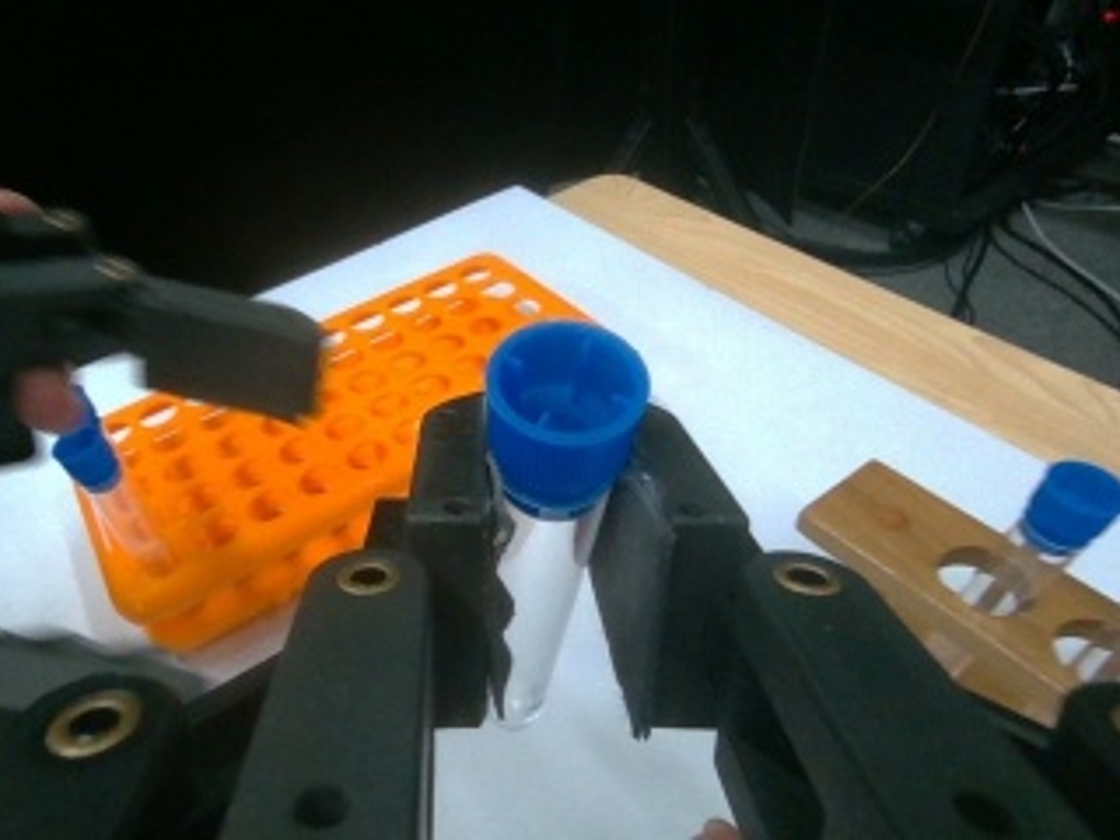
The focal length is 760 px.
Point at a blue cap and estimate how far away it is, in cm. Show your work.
Position in the image: (568, 376)
Edge pixels: (568, 323), (568, 516)
Apparent size = 516 − 323 = 193 px
Actual size ≈ 1.9 cm
Depth = focal length × actual size ÷ apparent size = 760 × 1.9 ÷ 193 = 7.5 cm
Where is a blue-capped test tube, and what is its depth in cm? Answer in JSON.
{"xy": [85, 453], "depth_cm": 24.1}
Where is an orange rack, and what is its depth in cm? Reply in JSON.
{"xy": [260, 488], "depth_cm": 31.2}
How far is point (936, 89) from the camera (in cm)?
127.2
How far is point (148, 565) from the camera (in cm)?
28.4
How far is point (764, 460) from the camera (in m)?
0.35
